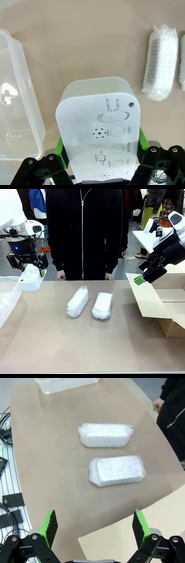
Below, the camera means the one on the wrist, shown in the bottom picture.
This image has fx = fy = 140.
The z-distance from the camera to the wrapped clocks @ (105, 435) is 42.0 cm.
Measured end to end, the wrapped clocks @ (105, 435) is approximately 16.6 cm.
